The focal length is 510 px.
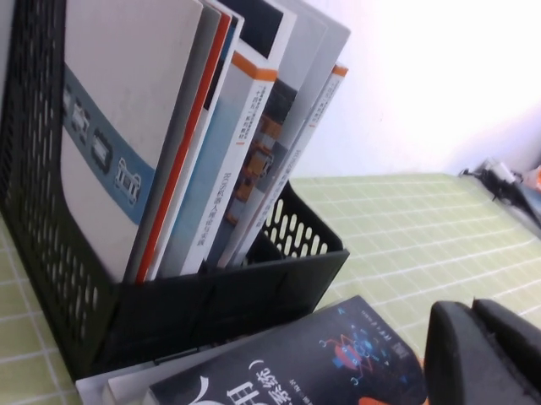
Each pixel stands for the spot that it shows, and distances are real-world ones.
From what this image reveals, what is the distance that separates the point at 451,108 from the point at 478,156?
0.946 feet

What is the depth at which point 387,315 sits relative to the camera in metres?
0.656

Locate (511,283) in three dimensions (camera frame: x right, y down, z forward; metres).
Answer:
(0.408, 0.130, 0.884)

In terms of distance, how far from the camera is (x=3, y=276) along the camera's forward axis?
1.567ft

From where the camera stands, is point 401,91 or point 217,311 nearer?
point 217,311

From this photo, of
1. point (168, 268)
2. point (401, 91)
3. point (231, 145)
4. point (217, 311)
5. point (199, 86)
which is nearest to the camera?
point (199, 86)

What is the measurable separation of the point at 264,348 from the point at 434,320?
1.079 ft

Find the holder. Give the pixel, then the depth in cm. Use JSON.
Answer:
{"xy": [212, 295], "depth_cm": 43.0}

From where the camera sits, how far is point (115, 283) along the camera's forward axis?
0.370m

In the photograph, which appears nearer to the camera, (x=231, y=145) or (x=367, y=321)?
(x=231, y=145)

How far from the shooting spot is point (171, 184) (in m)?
0.322

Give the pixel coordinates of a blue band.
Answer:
(119,161)

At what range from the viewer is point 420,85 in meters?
0.948

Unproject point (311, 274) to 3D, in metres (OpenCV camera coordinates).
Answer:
(0.040, 0.068, 0.521)

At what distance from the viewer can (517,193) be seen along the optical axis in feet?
4.084

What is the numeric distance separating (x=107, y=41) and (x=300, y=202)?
0.297m

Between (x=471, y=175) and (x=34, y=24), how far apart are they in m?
1.142

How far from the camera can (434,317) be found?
0.368 ft

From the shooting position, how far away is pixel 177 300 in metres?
0.403
